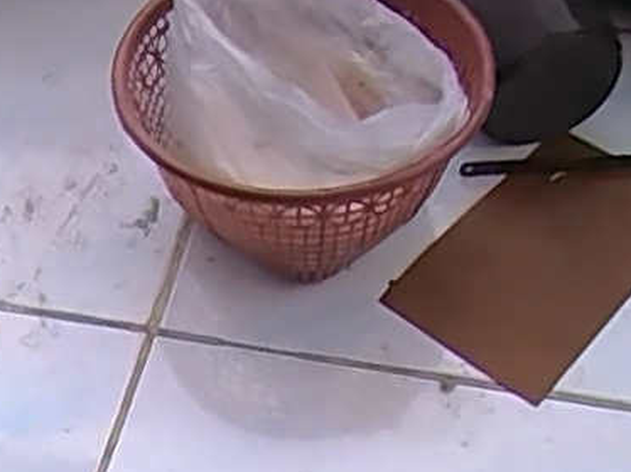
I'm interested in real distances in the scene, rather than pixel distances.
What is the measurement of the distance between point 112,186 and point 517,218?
0.25m

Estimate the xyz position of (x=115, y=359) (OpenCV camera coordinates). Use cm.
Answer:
(-10.7, 6.7, 54.2)

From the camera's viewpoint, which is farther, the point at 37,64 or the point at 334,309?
the point at 37,64

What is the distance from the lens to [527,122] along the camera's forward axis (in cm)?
66.0

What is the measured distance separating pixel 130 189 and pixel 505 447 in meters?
0.27

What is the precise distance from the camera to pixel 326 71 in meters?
0.58

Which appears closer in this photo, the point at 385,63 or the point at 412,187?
the point at 412,187

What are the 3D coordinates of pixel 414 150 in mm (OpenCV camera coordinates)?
(48, -41, 498)

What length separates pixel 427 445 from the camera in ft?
1.67

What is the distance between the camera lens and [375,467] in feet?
1.65

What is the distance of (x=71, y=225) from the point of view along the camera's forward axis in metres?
0.60

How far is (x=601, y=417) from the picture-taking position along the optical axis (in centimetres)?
52.6

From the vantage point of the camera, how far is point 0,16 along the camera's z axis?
76.7cm

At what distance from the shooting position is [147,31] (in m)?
0.57

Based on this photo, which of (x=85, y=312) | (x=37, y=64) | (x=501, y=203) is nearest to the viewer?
(x=85, y=312)

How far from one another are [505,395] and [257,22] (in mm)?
251

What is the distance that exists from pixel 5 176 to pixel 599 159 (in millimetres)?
372

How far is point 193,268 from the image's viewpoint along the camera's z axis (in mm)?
578

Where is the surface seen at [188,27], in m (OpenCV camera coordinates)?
(-0.067, -0.110, 0.534)

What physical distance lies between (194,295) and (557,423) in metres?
0.20

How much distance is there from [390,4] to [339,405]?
0.781 feet

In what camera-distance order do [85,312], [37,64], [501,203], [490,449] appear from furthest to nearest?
[37,64] → [501,203] → [85,312] → [490,449]

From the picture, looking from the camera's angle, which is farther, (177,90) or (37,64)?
(37,64)
